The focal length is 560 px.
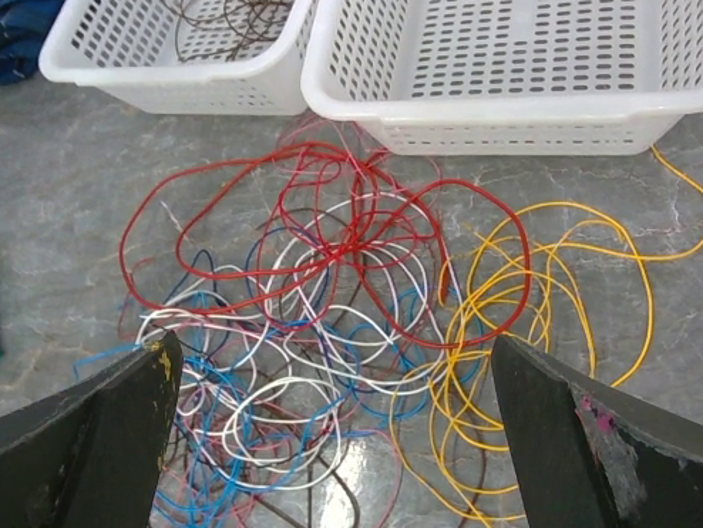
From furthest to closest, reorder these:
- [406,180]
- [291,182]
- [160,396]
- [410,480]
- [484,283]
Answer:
[291,182], [406,180], [484,283], [410,480], [160,396]

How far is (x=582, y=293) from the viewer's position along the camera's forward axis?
37.0 cm

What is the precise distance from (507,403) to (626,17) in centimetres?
41.3

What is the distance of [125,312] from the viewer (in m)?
0.482

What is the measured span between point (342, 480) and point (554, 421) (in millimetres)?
290

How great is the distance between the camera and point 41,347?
49.5 centimetres

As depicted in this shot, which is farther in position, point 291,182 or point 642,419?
point 291,182

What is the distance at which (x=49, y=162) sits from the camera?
59.3cm

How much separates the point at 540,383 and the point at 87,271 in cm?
49.1

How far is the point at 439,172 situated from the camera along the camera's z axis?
43.8cm

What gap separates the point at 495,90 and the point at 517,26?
65 millimetres

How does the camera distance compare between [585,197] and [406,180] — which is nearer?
[585,197]

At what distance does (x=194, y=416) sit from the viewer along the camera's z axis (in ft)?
1.374

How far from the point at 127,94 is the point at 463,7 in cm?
31.2

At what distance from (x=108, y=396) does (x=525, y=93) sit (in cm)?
41.0

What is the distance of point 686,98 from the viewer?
11.46 inches

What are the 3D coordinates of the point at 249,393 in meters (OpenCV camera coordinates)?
(-0.076, 0.097, 0.414)

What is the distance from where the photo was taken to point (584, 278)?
37.4cm

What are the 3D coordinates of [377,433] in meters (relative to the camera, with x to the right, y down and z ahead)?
(0.018, 0.115, 0.375)

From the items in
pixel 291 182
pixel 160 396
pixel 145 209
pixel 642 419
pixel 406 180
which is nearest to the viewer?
pixel 642 419

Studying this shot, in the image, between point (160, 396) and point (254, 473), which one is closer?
point (160, 396)

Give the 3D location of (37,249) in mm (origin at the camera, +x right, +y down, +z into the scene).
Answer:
(-313, -14, 547)

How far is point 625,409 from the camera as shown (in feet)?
0.309
